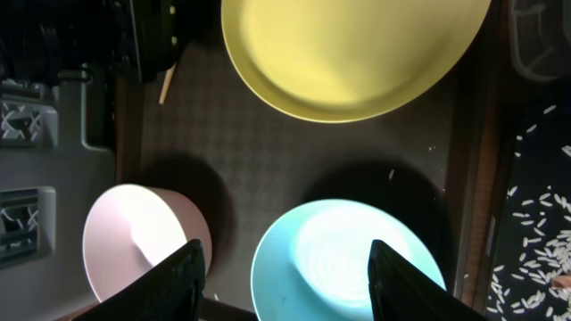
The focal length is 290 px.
the surface at (267,227) depth (from camera)	10in.
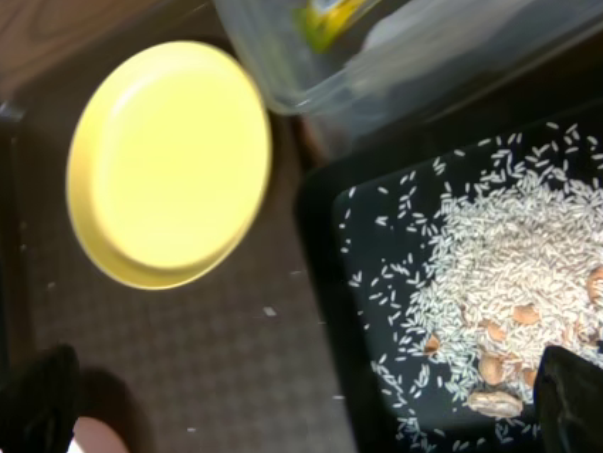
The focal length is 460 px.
the surface at (277,372) depth (from camera)	12in.
